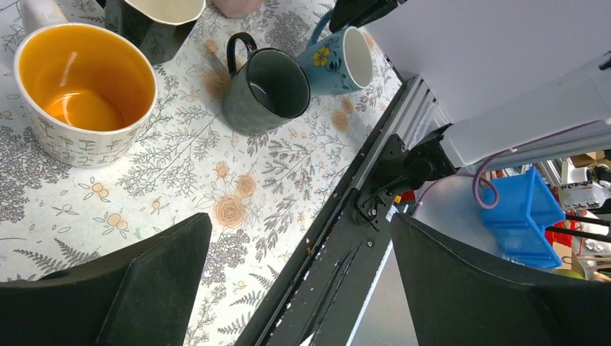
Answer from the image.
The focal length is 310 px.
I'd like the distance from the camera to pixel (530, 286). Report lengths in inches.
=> 2.3
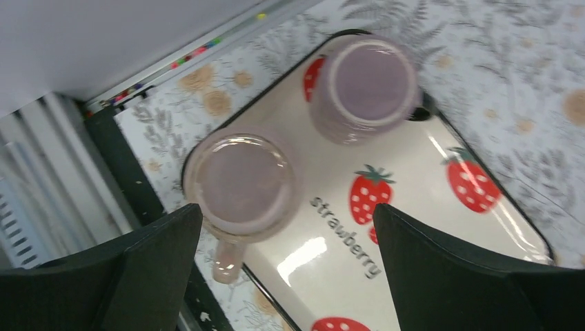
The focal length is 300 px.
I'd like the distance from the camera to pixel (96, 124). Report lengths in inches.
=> 13.3
